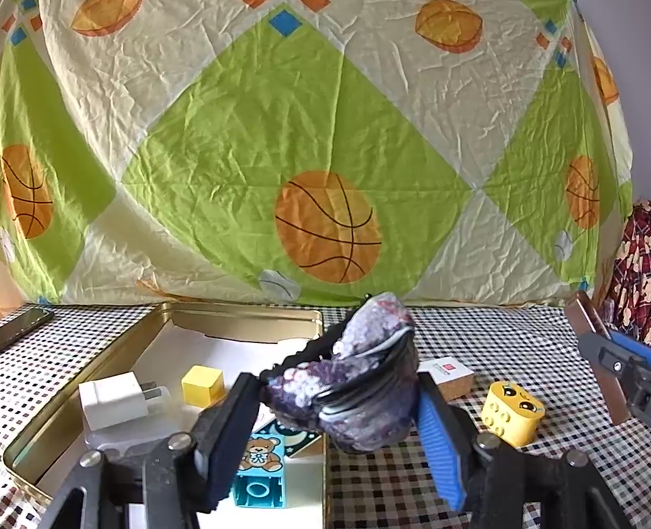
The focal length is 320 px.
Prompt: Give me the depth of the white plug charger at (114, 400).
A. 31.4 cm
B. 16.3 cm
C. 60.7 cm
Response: B.

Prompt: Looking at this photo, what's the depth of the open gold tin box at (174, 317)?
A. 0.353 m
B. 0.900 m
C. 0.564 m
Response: A.

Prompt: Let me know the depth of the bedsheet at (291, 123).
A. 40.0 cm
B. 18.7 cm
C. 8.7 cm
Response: A.

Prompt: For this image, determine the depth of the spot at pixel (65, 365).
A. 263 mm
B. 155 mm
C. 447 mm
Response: A.

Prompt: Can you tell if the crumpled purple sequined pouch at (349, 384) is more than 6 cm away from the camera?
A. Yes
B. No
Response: A.

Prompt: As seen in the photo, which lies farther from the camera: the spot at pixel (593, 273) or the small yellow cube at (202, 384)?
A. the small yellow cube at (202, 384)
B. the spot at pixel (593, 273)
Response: B.

